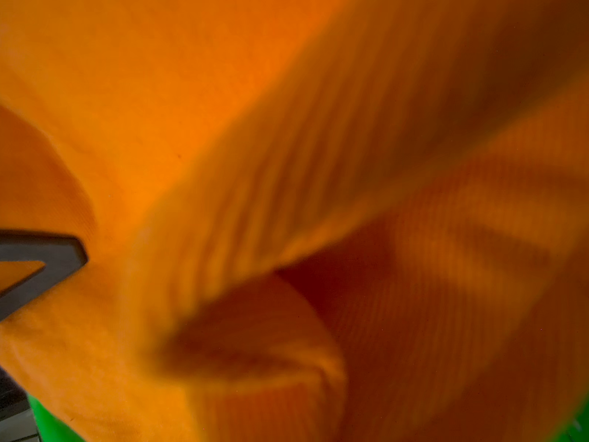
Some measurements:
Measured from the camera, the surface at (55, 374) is 12.0 centimetres away.
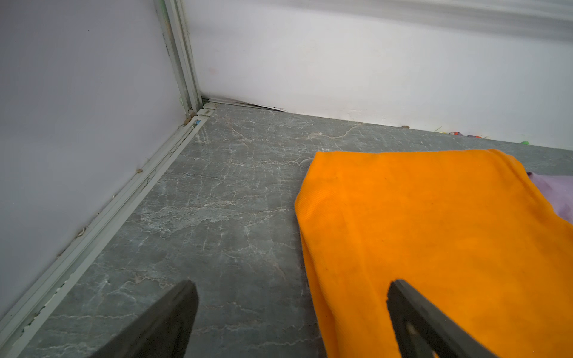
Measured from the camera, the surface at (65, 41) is 22.3 centimetres away.
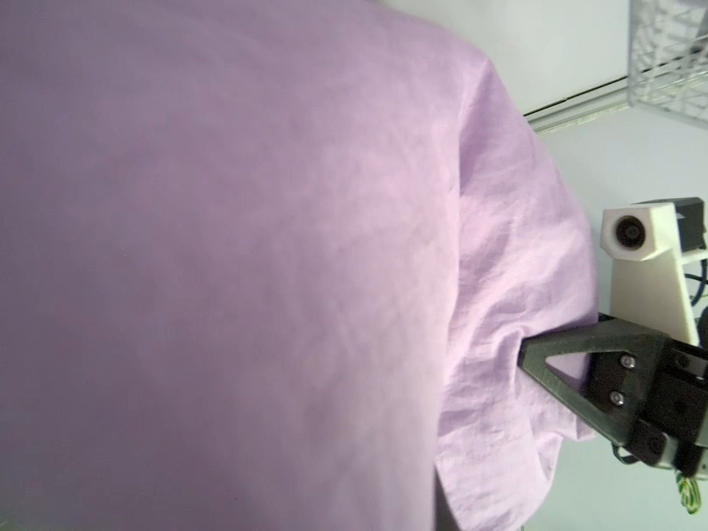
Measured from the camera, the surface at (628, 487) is 52.9 centimetres away.
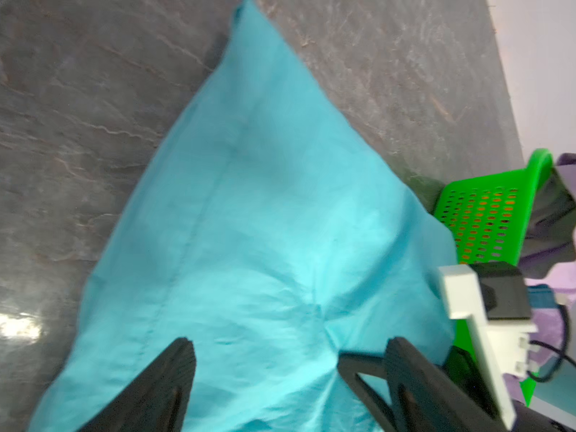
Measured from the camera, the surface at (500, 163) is 48.8 centimetres away.
